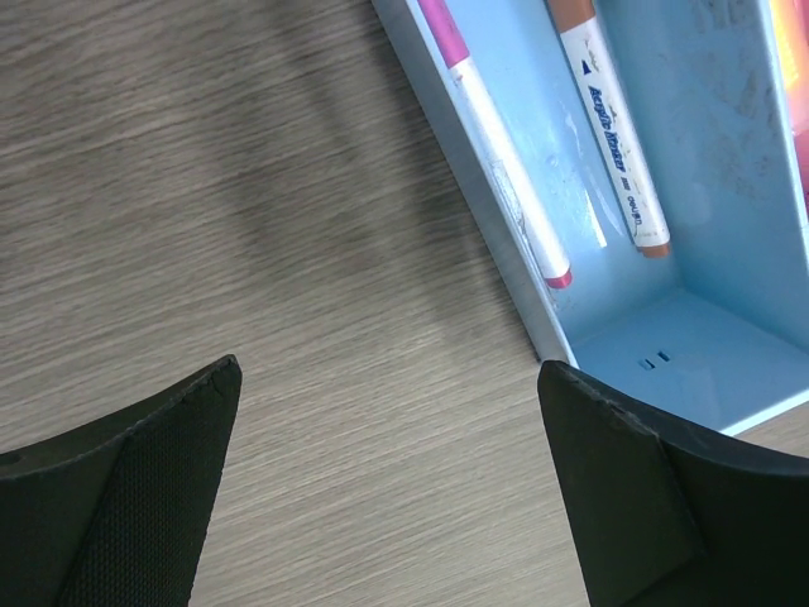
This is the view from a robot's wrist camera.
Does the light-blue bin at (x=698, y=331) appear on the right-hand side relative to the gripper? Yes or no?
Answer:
Yes.
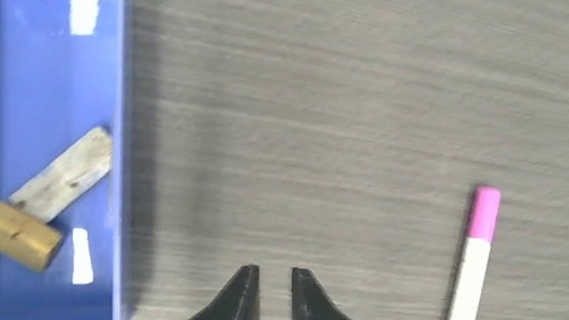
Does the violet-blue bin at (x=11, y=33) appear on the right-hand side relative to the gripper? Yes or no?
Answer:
No.
